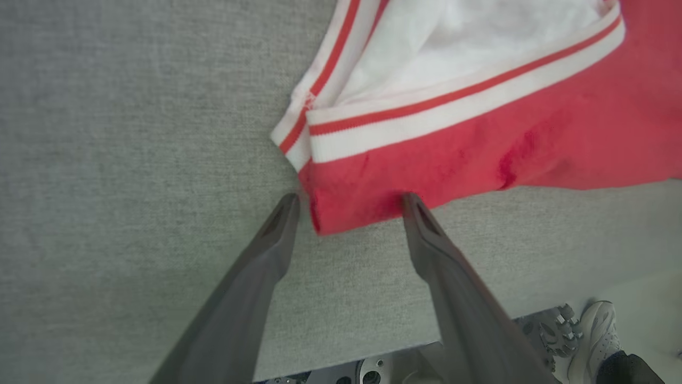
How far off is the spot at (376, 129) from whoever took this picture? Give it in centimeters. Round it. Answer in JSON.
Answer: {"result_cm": 10}
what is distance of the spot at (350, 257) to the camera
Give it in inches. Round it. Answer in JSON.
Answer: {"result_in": 5}
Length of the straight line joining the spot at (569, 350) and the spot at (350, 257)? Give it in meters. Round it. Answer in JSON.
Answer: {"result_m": 0.56}
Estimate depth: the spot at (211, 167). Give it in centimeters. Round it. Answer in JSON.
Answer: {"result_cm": 10}
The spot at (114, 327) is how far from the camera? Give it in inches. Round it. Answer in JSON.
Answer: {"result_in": 4}
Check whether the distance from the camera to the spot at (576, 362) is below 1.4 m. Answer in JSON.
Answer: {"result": true}
